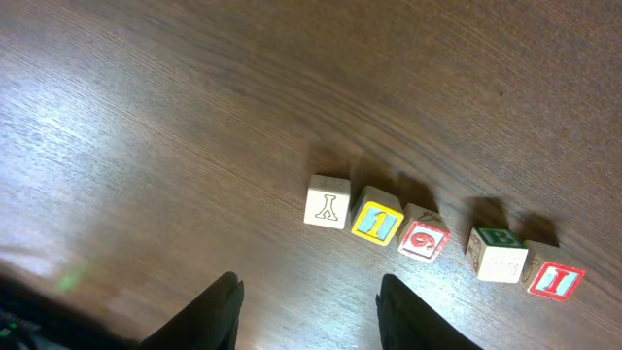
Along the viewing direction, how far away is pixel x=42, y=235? 30.9 centimetres
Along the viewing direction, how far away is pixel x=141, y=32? 23.1 centimetres
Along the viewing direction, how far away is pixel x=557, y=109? 21.9 centimetres
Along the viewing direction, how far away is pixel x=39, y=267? 32.4 centimetres
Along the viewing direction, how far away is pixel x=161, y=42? 23.2 centimetres
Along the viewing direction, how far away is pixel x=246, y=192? 26.8 centimetres
